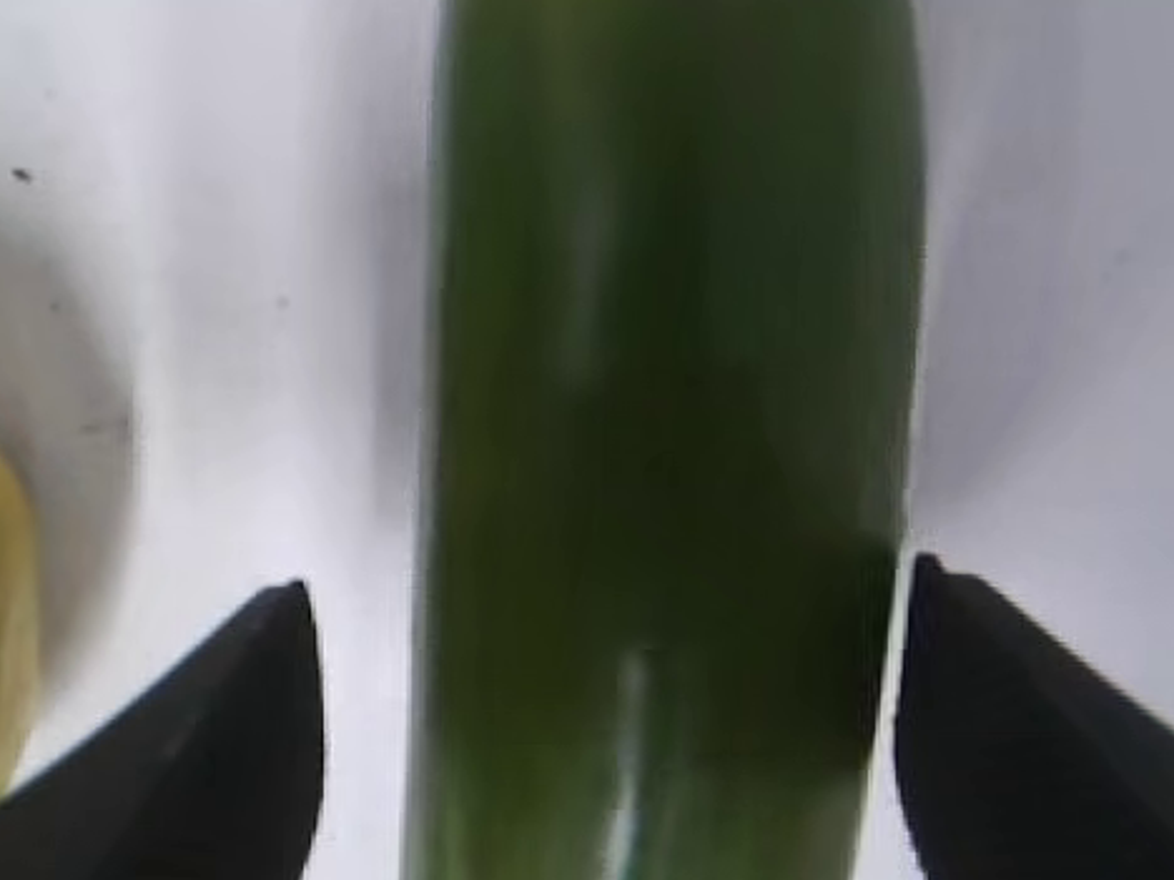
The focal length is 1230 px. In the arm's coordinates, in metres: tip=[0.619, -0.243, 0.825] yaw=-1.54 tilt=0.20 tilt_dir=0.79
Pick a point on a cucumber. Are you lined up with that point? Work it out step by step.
Cucumber: at (668, 452)
Going straight down, the gripper lands at: (610, 661)
Offset right in the picture: about 0.007 m
Offset up in the picture: about 0.026 m
Picture right, in the arm's axes = (cos(yaw), sin(yaw)) = (cos(-1.54), sin(-1.54)) = (0.031, -1.000)
Picture up, in the arm's axes = (-sin(yaw), cos(yaw)) = (1.000, 0.031)
Move = offset right * picture right + offset up * picture up = 0.007 * (0.031, -1.000) + 0.026 * (1.000, 0.031) = (0.026, -0.006) m
New position = tip + move = (0.619, -0.243) + (0.026, -0.006) = (0.645, -0.249) m
Distance to move = sqrt(0.026^2 + (-0.006)^2) = 0.027 m
Lined up (within 0.02 m)? 0.027 >= 0.02, so no
